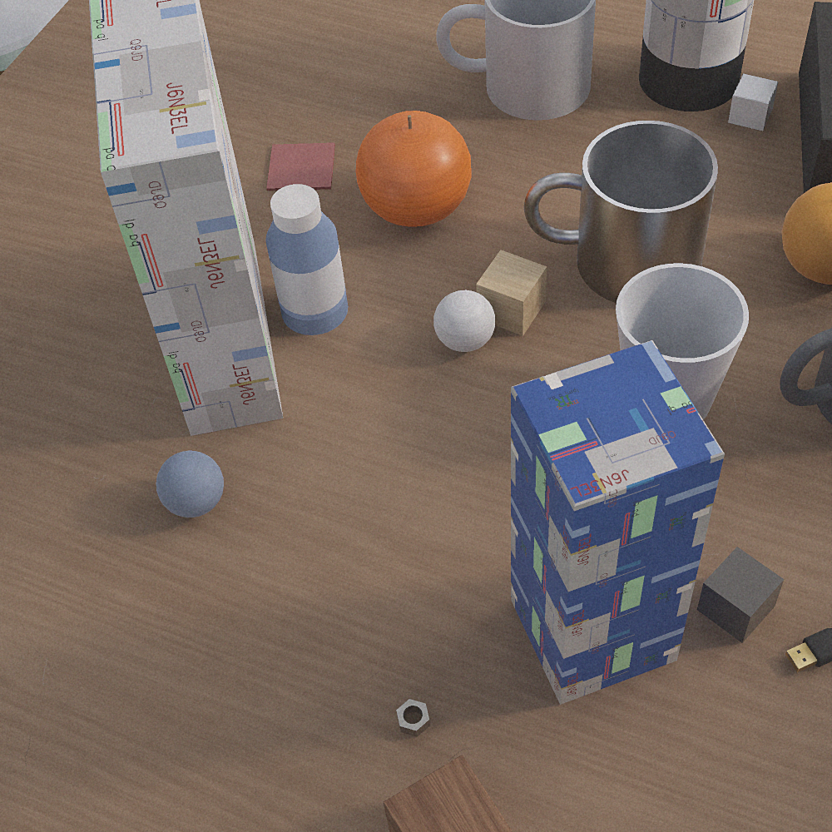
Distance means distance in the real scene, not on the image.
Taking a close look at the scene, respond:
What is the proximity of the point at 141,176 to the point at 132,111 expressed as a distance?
0.137 feet

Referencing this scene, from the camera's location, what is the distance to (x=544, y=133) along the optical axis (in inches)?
38.01

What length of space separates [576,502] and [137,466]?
1.184 ft

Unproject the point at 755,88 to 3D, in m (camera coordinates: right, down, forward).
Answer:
(0.247, -0.238, 0.942)

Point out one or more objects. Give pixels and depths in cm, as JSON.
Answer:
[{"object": "block", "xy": [513, 290], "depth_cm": 82.9}, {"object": "nut", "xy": [409, 709], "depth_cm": 69.4}]

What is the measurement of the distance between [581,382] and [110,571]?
1.093ft

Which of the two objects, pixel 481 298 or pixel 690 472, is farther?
pixel 481 298

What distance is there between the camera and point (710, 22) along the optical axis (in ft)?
2.972

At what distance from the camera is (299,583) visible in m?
0.749

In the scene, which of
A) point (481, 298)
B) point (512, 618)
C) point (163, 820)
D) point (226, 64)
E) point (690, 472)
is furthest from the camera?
point (226, 64)

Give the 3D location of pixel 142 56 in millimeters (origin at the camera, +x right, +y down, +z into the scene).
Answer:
(-145, -191, 688)

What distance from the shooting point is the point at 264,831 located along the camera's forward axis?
66.4cm

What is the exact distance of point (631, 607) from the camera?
24.89 inches

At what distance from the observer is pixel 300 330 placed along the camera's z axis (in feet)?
2.822

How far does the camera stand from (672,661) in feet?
2.310

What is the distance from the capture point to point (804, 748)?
67.3 cm

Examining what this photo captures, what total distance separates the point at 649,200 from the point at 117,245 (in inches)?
14.78

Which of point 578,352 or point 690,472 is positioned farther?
point 578,352
